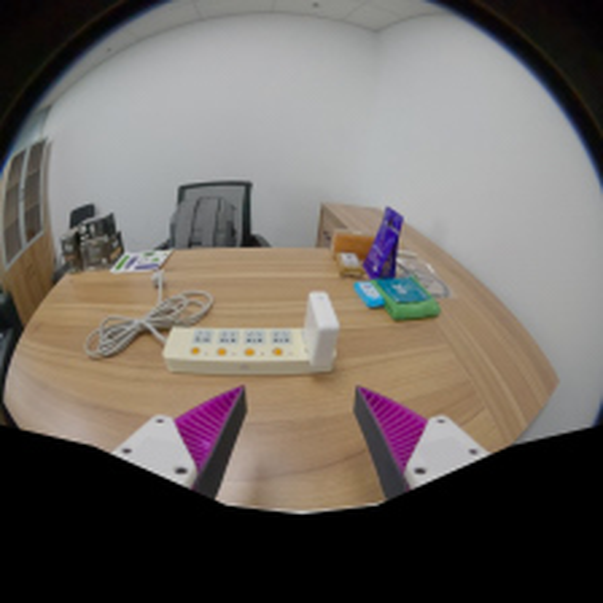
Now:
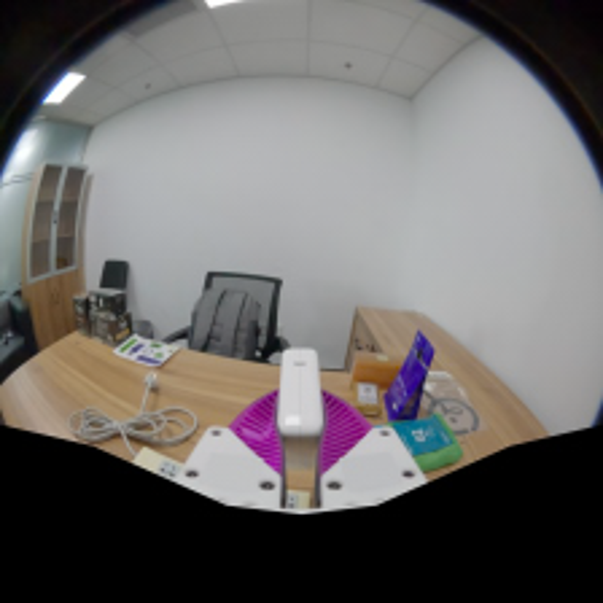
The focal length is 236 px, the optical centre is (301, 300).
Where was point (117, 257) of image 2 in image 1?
[82, 203]
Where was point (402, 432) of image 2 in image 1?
[385, 286]
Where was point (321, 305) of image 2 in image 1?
[287, 205]
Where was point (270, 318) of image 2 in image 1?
[244, 219]
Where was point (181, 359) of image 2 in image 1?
[177, 257]
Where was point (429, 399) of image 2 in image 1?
[402, 269]
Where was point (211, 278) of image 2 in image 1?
[183, 191]
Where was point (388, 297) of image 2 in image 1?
[351, 195]
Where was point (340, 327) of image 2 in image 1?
[307, 224]
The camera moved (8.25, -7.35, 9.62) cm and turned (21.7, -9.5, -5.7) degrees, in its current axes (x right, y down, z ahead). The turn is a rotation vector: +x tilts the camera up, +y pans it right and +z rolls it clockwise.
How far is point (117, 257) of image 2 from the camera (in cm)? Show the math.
Match in image 1: (82, 203)
Lens distortion: too large to triangulate
Estimated depth ≈ 159.7 cm
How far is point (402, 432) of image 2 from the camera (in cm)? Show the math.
Match in image 1: (385, 286)
Lens distortion: too large to triangulate
Estimated depth ≈ 38.3 cm
